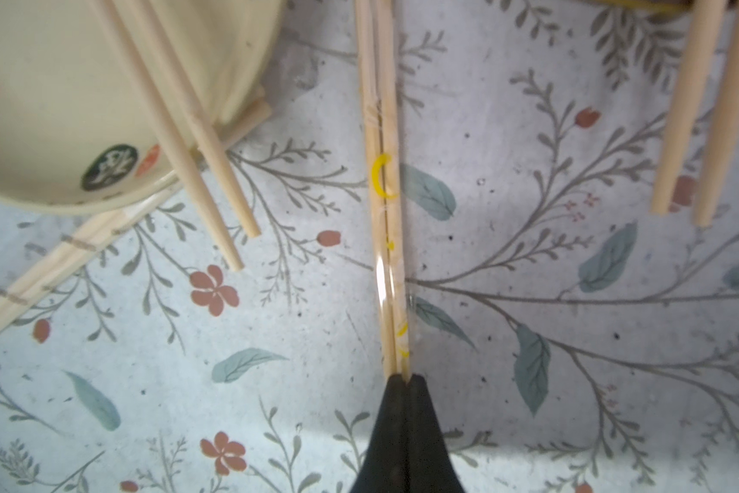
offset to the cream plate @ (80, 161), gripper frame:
10.7 cm to the left; 6.4 cm up; 2.9 cm forward
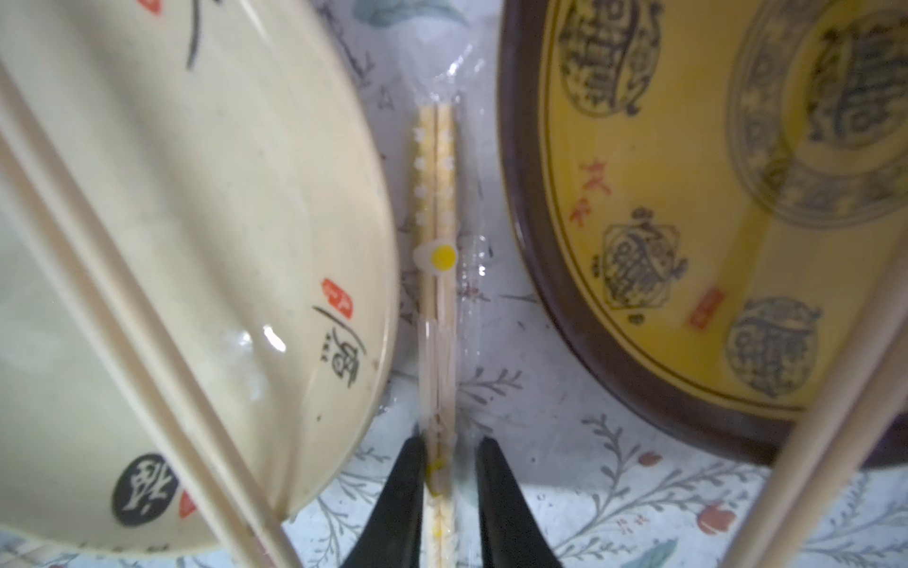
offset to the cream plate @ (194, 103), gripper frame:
5.6 cm to the left; 8.9 cm up; 1.4 cm forward
